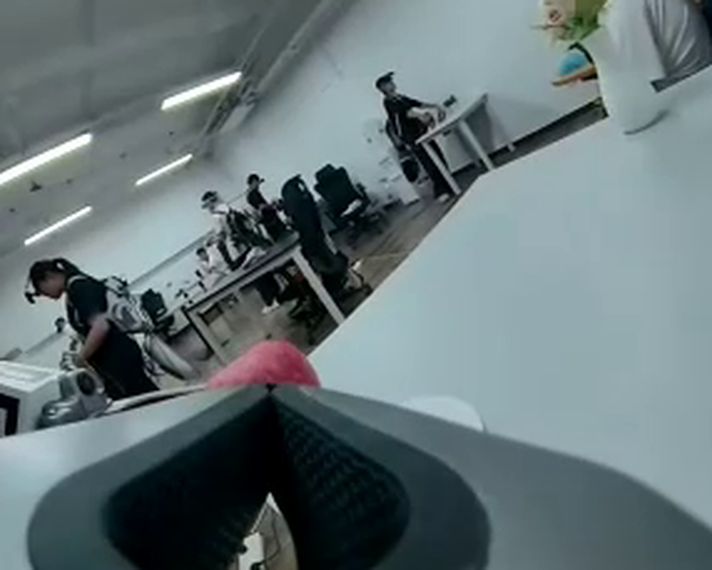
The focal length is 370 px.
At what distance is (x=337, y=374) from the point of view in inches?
23.18

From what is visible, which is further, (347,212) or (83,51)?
(347,212)

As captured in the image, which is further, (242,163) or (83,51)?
(242,163)

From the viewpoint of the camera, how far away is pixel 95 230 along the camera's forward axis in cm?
491.5

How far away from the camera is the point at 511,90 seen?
3.75 m

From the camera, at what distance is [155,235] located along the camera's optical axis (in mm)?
5281

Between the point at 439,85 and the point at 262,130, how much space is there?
3.55 m

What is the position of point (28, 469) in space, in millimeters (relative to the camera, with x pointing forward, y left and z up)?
(56, 62, -41)

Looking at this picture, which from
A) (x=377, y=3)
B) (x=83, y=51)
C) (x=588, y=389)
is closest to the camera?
(x=588, y=389)

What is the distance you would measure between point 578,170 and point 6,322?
22.468 feet

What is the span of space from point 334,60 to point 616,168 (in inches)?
203.23

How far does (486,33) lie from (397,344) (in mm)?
4242

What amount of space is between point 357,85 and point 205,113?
2535 mm

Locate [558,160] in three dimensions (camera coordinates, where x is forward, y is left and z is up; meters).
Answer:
(0.792, -0.466, 0.260)

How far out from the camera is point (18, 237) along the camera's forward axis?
14.146ft

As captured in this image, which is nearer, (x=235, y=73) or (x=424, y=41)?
(x=424, y=41)

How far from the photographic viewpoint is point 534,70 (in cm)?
347.0

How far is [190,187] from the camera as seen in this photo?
552.7 centimetres

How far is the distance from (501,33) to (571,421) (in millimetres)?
4358

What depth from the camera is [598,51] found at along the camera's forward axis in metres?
0.57

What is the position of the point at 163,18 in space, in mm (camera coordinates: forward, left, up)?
(3337, 2219, 3132)

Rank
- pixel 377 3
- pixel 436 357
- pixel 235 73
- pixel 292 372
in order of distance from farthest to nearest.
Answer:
pixel 235 73 → pixel 377 3 → pixel 436 357 → pixel 292 372

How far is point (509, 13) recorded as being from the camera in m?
3.22
